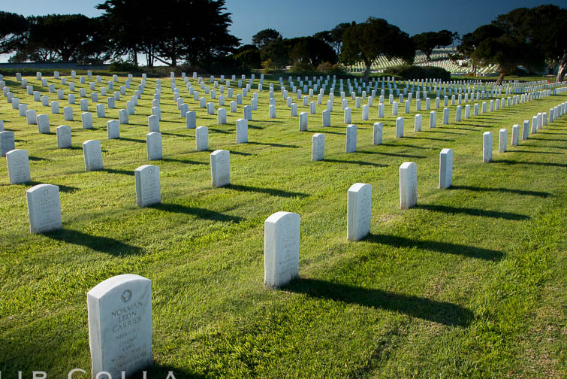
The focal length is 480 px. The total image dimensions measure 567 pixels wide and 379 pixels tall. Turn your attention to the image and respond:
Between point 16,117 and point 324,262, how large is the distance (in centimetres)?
1821

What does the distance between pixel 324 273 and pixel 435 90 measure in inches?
1622

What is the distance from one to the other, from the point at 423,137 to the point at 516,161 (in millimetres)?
4262

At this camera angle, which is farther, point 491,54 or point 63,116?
point 491,54

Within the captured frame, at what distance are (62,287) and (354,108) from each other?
2295 centimetres

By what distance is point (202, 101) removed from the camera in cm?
2682

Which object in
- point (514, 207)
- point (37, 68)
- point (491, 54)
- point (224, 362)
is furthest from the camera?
point (491, 54)

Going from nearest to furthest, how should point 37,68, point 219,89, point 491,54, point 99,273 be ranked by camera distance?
1. point 99,273
2. point 219,89
3. point 37,68
4. point 491,54

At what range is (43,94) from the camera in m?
28.7

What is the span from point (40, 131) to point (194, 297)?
1339 centimetres

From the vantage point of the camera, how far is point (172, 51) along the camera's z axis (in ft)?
193

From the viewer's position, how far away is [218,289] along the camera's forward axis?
5292 mm

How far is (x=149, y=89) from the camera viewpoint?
110ft

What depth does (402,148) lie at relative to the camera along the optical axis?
1427 centimetres

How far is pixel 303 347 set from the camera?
13.9ft

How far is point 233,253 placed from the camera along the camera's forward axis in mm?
6339

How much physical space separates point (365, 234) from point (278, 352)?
3.08 m

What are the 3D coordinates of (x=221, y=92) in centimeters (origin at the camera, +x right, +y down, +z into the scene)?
(-416, -642, 3205)

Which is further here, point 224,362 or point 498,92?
point 498,92

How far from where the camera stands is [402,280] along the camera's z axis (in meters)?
5.56

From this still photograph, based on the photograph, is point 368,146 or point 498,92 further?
point 498,92

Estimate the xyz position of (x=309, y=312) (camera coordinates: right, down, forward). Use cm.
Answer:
(25, 122, 484)

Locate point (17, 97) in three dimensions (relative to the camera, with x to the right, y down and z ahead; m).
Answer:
(-14.94, -5.17, 26.81)
